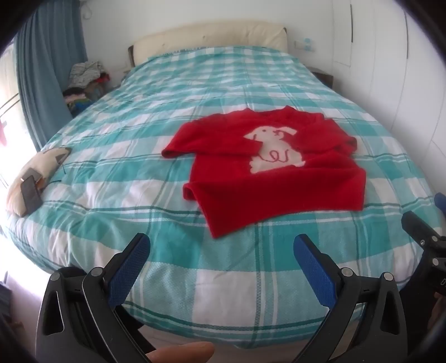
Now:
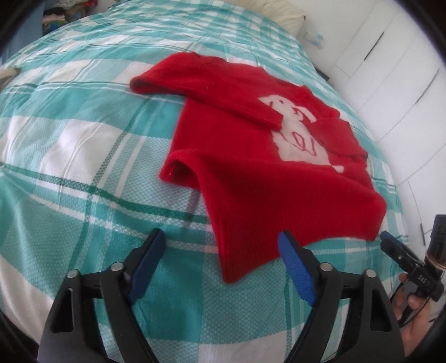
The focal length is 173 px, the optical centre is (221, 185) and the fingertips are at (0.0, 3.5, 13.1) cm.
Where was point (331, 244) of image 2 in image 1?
[297, 217]
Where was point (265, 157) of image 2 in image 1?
[241, 175]
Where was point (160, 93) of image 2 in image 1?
[181, 155]
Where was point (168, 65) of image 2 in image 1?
[180, 137]
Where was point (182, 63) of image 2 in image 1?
[188, 132]
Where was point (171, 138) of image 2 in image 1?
[189, 179]
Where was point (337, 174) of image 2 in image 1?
[297, 168]
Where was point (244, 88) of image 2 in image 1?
[233, 133]
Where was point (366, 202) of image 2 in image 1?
[341, 180]
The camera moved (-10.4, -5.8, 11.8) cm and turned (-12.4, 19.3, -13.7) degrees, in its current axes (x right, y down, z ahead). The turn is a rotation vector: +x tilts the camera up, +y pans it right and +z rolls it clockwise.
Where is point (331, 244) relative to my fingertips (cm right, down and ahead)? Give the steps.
Same point in image 1: (297, 217)
Lens distortion: too large to triangulate
Depth ~ 15.9 cm
Right of the camera ~ 12.7 cm
Down from the camera ~ 6.8 cm
From the fingertips = (right, down, depth) - fingertips = (12.7, 6.8, 15.9) - (0.0, 3.5, 13.1) = (12.7, 3.3, 2.8) cm
Between the fingers? no
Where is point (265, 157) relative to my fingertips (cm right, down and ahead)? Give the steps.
Same point in image 1: (241, 175)
Lens distortion: small
Without the rotation = (241, 175) rotated by (12.4, -19.3, 13.7) degrees = (189, 134)
Disparity in x = 189 - 265 = -76 px
Pixels from centre = 189 - 221 = -32 px
Depth = (focal length * move right - pixels from centre * move ahead) / disparity = (173 * (-10.4) - (-32) * 11.8) / (-76) = (-1799.2 - (-377.6)) / (-76) = -1421.6 / (-76) = 18.7 cm
Right of the camera = (x - centre x) * depth / focal length = (265 - 221) * 18.7 / 173 = 4.8 cm
Down from the camera = (y - centre y) * depth / focal length = (157 - 185) * 18.7 / 173 = -3.0 cm
From the fingertips = (right, down, depth) - fingertips = (4.8, -3.0, 18.7) - (0.0, 3.5, 13.1) = (4.8, -6.5, 5.6) cm
Between the fingers? no
